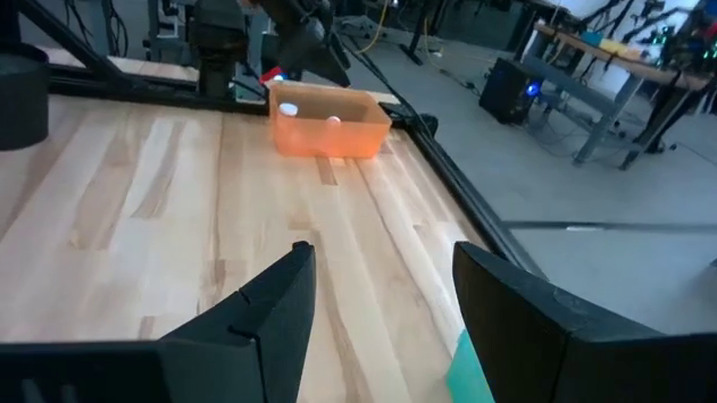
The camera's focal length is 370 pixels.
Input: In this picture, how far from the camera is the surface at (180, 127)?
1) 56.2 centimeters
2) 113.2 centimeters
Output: 1
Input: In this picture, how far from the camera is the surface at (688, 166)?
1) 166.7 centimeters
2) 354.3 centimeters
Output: 2
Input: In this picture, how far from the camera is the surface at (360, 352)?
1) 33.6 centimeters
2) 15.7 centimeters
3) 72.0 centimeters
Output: 1
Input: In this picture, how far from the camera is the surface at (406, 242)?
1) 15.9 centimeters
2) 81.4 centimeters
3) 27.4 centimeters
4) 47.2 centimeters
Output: 4
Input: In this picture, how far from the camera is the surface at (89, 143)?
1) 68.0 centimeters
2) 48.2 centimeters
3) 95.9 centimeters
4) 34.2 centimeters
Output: 2
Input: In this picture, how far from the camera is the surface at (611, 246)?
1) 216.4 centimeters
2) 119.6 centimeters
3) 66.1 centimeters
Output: 1
